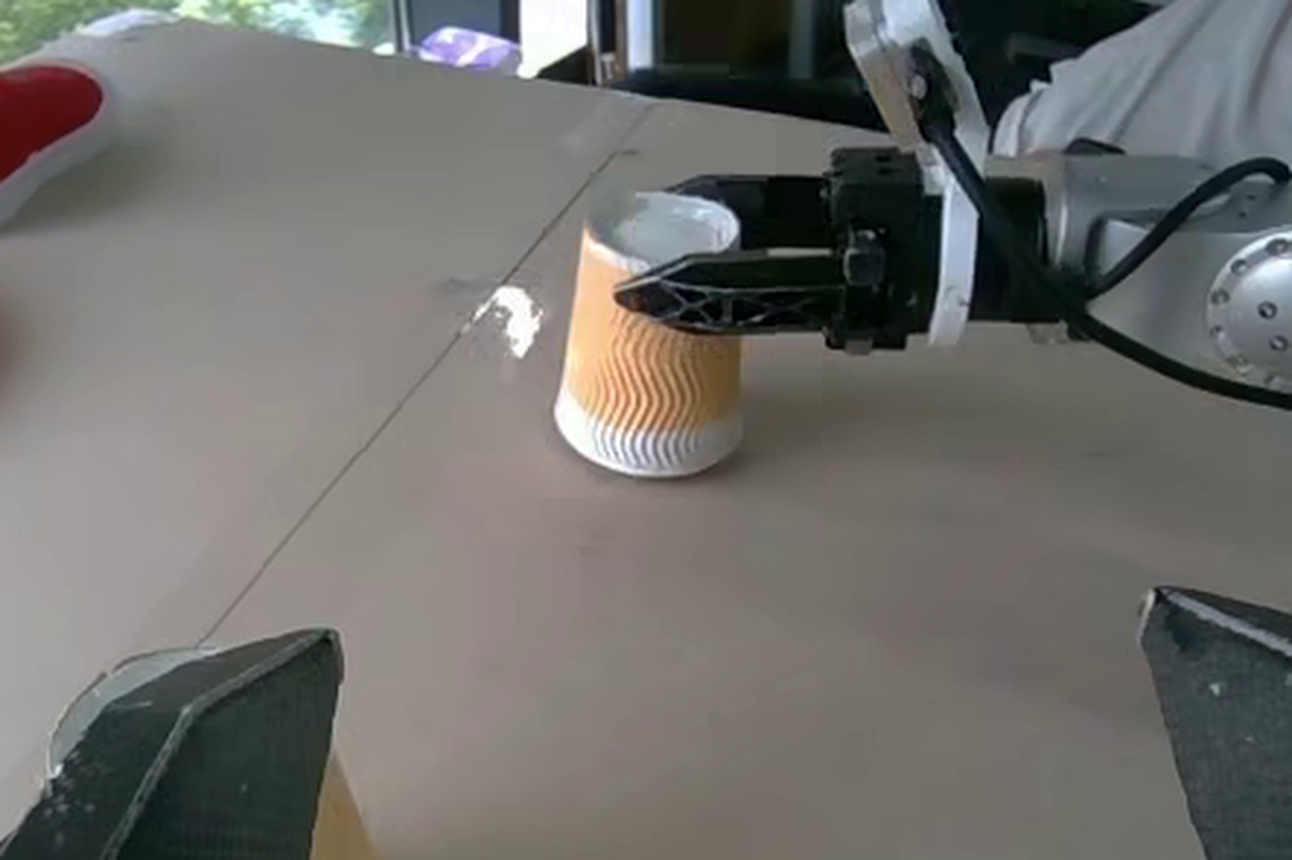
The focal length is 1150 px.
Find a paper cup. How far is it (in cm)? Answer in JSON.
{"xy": [651, 389], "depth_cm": 42.2}
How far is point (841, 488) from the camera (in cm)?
44.7
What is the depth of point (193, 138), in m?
0.65
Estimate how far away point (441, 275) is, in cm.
55.3
